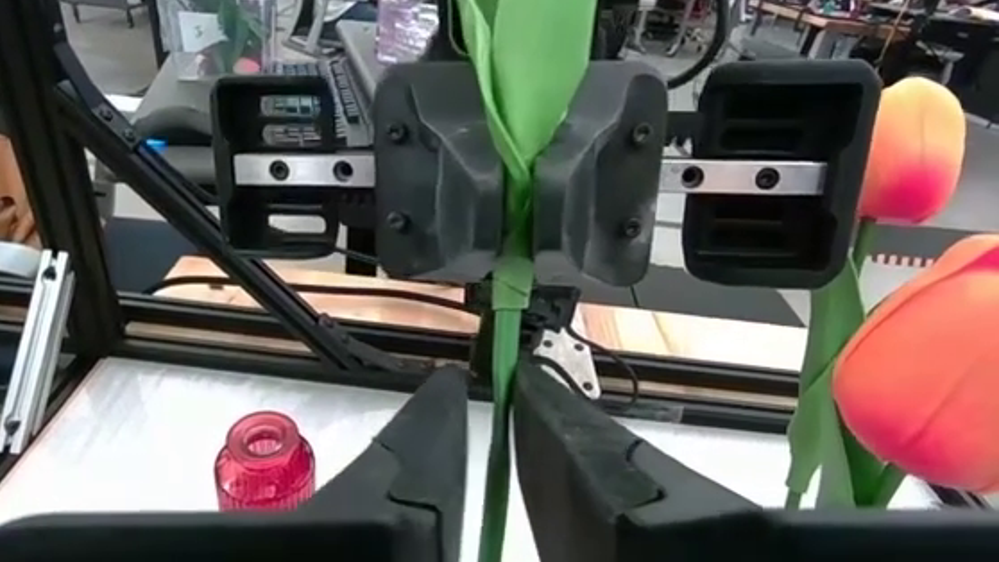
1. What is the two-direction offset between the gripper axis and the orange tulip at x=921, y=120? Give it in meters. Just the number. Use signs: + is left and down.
-0.135, -0.044
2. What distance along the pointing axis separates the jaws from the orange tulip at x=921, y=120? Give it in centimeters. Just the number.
8.3
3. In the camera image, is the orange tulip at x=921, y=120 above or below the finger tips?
above
